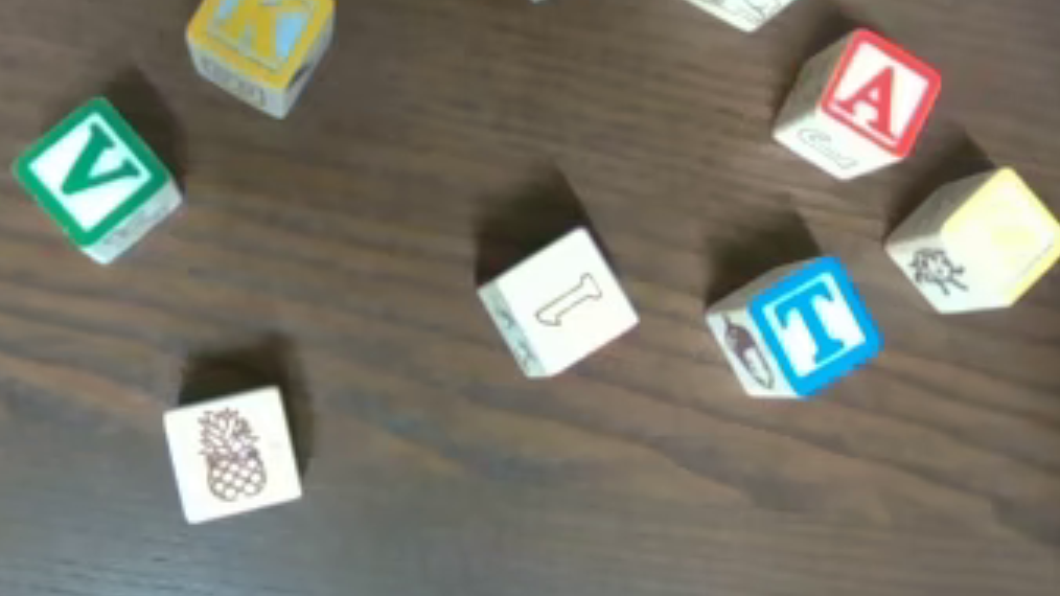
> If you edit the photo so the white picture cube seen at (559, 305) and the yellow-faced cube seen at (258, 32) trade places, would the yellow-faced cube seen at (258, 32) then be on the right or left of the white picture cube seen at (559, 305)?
right
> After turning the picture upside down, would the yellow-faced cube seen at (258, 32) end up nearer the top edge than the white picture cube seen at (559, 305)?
no
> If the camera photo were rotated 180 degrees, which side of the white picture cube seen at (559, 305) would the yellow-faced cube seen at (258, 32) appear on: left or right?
right
